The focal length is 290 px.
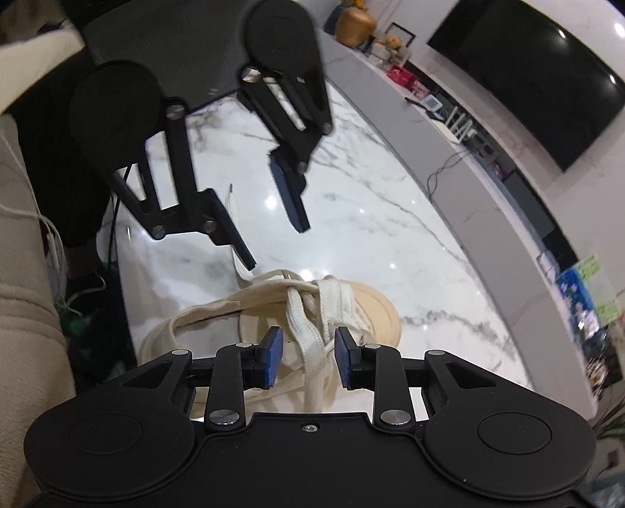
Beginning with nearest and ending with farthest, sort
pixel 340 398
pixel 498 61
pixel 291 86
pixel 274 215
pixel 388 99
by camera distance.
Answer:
pixel 291 86
pixel 340 398
pixel 274 215
pixel 498 61
pixel 388 99

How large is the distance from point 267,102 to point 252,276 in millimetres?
196

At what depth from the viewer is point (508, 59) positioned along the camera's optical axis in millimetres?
1008

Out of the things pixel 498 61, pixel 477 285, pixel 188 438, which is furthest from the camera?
pixel 498 61

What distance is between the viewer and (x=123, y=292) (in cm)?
23.0

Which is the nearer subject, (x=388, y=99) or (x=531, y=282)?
(x=531, y=282)

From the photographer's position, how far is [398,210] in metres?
0.499

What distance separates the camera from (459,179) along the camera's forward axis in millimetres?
1332

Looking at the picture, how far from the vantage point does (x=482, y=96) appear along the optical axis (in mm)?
1290

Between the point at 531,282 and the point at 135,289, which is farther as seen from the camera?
the point at 531,282

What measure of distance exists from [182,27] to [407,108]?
1739mm

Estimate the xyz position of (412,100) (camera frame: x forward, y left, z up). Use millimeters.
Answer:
(1506, -619, 993)

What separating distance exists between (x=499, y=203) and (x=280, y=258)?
1329 millimetres

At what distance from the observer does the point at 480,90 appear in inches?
50.70

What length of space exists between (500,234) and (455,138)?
2.038ft

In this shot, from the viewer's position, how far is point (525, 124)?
3.512ft

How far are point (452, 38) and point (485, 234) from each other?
48.28 inches

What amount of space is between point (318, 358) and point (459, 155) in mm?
1498

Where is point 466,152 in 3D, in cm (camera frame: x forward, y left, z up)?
(136.5, -85.6, 60.7)

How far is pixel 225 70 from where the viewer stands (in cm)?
10.3

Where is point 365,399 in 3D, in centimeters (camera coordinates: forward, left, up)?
(27.7, -5.7, -14.2)

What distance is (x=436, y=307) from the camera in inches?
15.96
